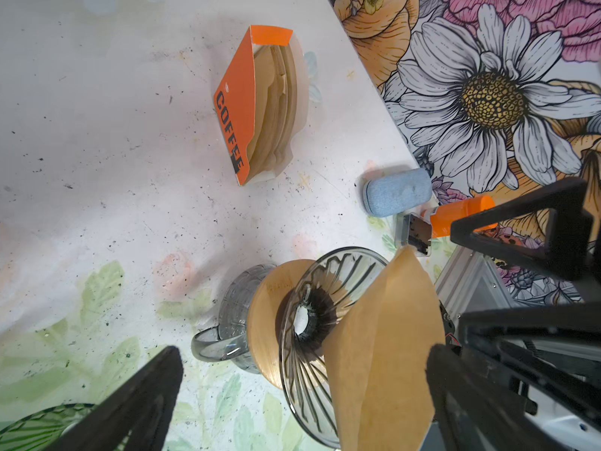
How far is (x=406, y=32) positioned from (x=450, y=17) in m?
0.076

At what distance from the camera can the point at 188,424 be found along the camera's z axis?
26.0 cm

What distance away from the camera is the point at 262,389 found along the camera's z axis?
29.8cm

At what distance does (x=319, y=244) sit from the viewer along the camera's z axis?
14.36 inches

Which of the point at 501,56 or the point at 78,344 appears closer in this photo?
the point at 78,344

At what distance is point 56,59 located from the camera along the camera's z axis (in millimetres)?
254

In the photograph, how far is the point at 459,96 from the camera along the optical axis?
454 mm

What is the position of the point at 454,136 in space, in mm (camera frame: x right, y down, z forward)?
(309, -167, 496)

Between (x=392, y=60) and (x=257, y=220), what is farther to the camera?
(x=392, y=60)

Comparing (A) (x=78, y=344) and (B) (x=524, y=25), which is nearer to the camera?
(A) (x=78, y=344)

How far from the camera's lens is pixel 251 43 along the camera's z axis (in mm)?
226

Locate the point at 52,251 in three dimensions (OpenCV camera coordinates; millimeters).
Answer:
(-221, 22, 232)

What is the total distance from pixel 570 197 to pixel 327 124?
313 mm

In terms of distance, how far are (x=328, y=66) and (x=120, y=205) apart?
371 mm

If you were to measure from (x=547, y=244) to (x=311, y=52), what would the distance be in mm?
405

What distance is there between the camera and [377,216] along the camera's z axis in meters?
0.404

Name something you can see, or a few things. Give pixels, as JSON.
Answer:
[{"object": "dripper", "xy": [317, 281]}]

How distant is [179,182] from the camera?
29.0cm
